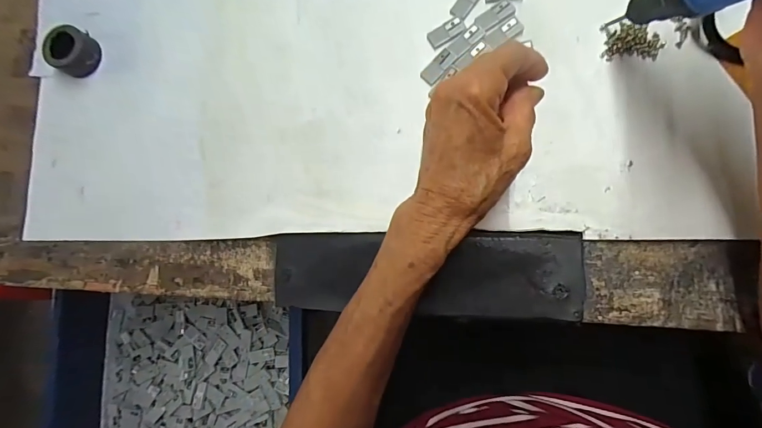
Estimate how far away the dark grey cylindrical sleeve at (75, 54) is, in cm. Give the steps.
Edges: (44, 37), (99, 64)
Actual size ≈ 5.2 cm
Size in the image = √((99 − 44)² + (64 − 37)²) = 61 px
Focal length ≈ 370 px
Depth = focal length × actual size ÷ size in the image = 370 × 5.2 ÷ 61 = 31.5 cm
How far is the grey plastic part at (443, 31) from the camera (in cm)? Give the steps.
Edges: (429, 43), (463, 21)
Actual size ≈ 3.0 cm
Size in the image = √((463 − 429)² + (43 − 21)²) = 40 px
Depth = focal length × actual size ÷ size in the image = 370 × 3.0 ÷ 40 = 27.8 cm
